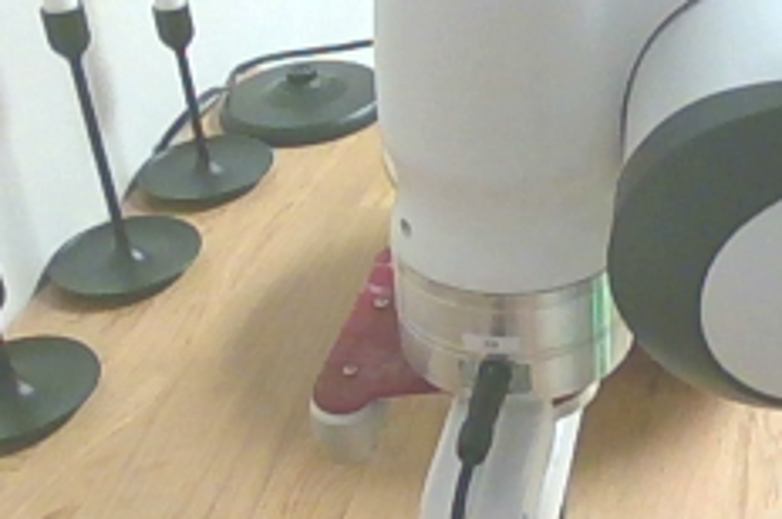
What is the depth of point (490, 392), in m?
0.44
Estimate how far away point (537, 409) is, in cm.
46.4
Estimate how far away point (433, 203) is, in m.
0.44
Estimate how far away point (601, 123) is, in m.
0.42
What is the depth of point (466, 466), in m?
0.42
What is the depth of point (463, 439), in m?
0.42
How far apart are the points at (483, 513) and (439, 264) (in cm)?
8.3
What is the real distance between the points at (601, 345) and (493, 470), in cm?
6.0
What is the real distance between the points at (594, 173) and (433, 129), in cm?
5.5
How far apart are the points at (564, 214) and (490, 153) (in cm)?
3.6
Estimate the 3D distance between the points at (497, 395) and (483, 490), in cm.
3.2
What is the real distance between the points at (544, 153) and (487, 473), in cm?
10.7
